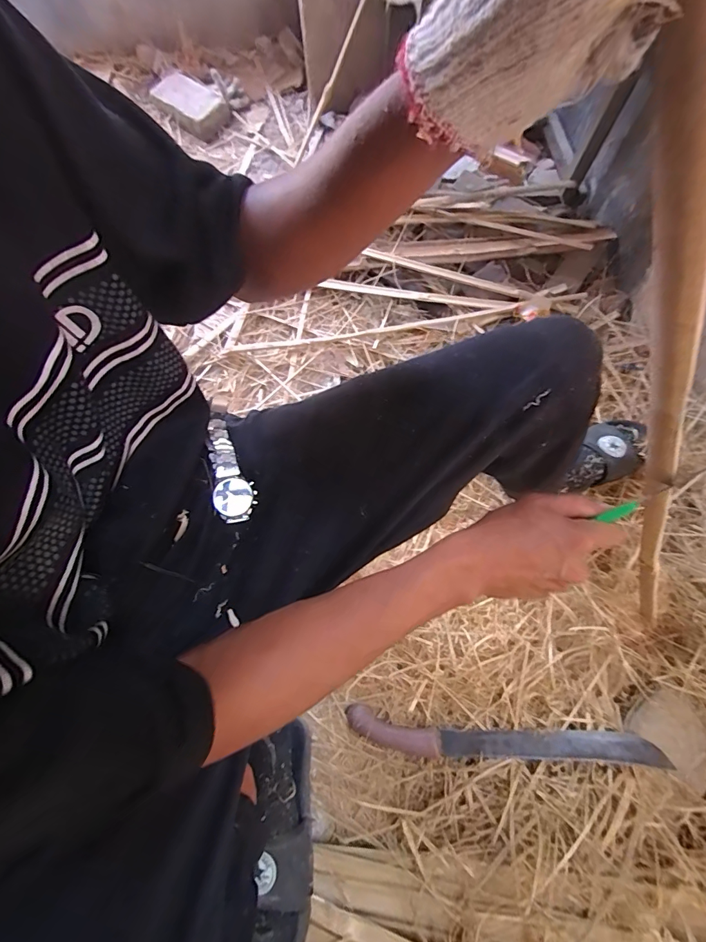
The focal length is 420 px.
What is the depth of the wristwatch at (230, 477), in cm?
40.7
